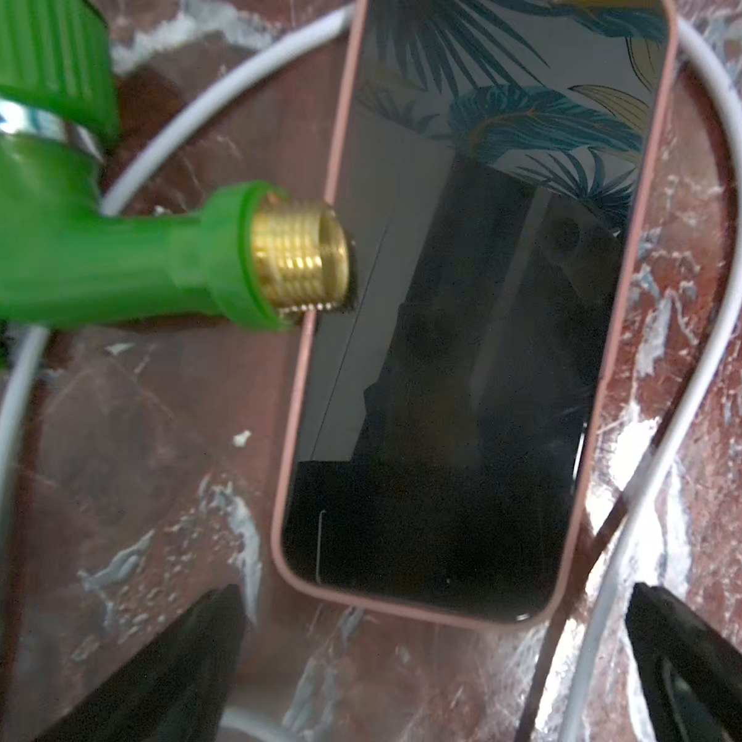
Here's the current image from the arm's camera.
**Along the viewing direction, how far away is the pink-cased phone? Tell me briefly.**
Around 0.097 metres.

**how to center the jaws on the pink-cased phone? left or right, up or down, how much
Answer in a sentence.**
Translate 0.054 metres to the right and 0.104 metres up.

